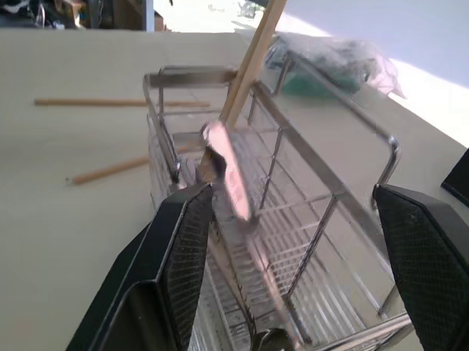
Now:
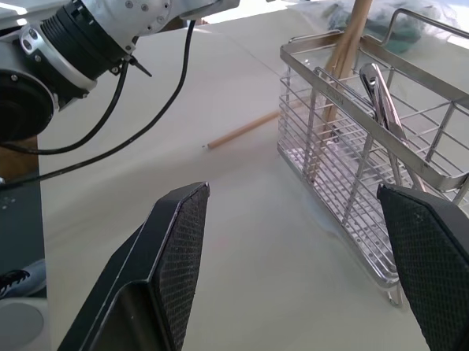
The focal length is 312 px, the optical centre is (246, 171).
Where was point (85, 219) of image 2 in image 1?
out of view
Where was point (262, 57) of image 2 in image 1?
hidden
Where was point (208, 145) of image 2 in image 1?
[73, 178]
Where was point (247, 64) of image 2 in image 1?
hidden
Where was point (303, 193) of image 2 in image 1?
hidden
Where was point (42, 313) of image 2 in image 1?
out of view
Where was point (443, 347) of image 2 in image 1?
on the gripper
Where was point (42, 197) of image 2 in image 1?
out of view
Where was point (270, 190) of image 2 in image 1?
hidden
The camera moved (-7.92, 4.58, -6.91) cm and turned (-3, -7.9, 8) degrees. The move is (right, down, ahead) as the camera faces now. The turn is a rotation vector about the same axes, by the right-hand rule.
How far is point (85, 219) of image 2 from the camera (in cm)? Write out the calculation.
Match in image 1: out of view, so can't triangulate
Depth: about 32.2 cm
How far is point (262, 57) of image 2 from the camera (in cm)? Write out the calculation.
Match in image 1: hidden, so can't triangulate
Depth: about 60.3 cm
